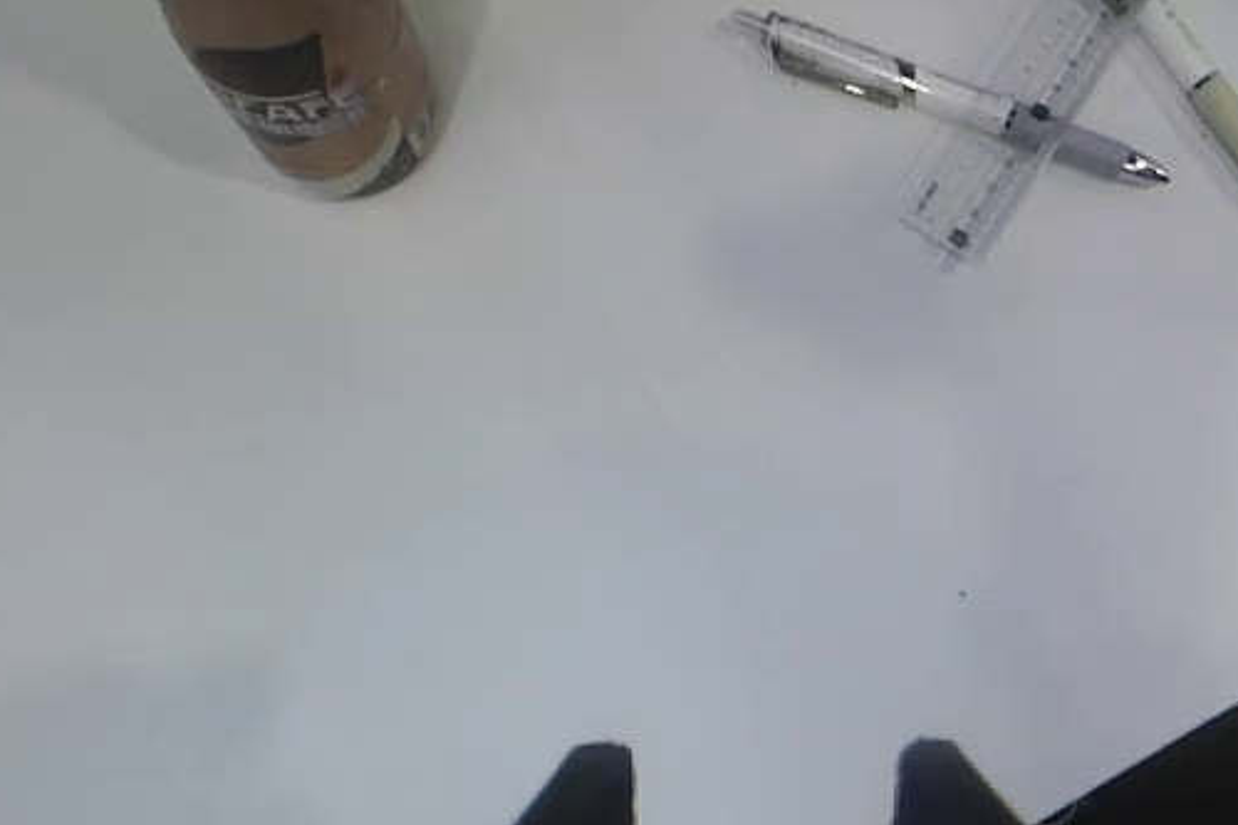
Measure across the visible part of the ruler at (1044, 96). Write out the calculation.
Physical size ≈ 3.1 cm
Edges: (994, 64), (1073, 115)
Size in pixels = √((1073 - 994)² + (115 - 64)²) = 94 px
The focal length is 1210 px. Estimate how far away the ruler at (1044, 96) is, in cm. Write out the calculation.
Depth = focal length × physical size / size in pixels = 1210 × 3.1 / 94 = 39.9 cm
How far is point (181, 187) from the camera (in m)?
0.386
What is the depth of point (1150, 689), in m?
0.373
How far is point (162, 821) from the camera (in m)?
0.356
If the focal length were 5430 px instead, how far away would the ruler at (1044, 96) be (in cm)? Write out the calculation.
Depth = focal length × physical size / size in pixels = 5430 × 3.1 / 94 = 179.1 cm
